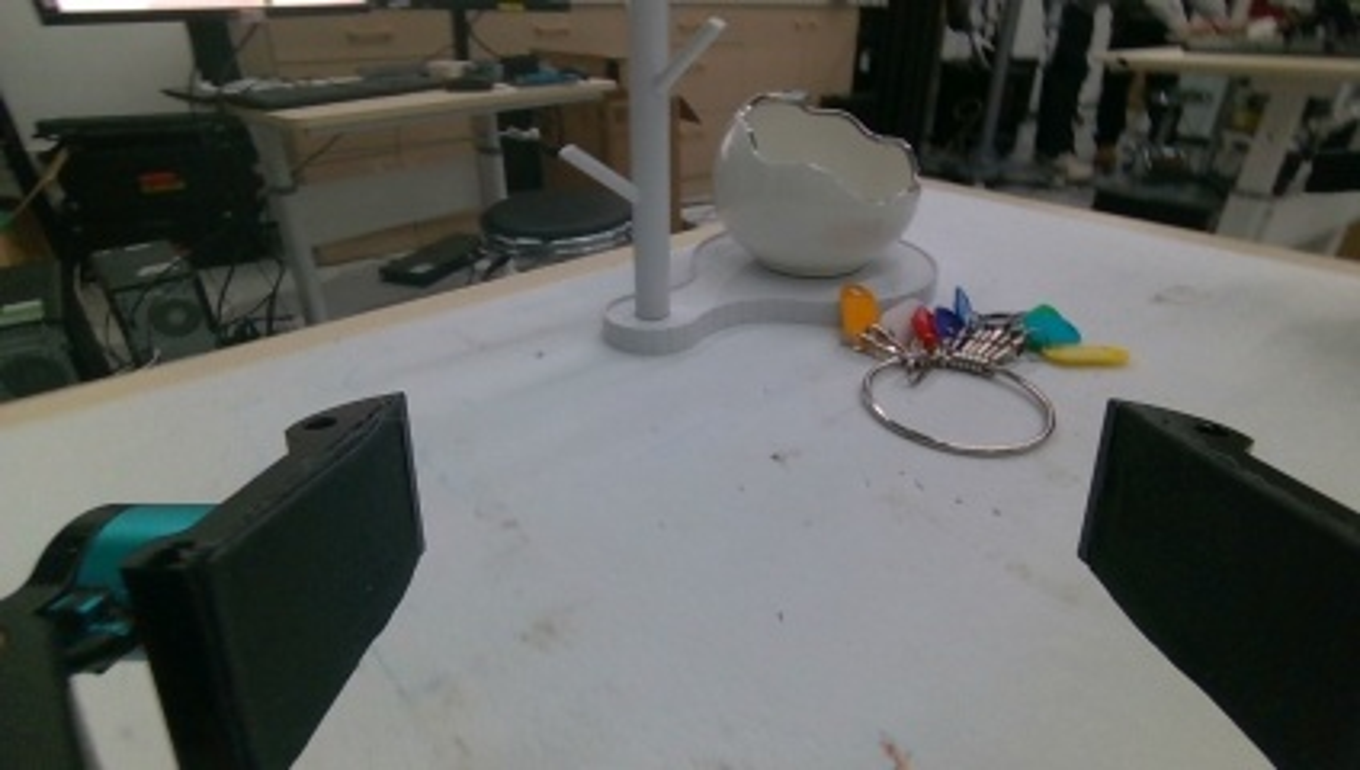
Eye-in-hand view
the white egg-shaped bowl width (real): 12.2 cm
depth of the white egg-shaped bowl: 39.7 cm
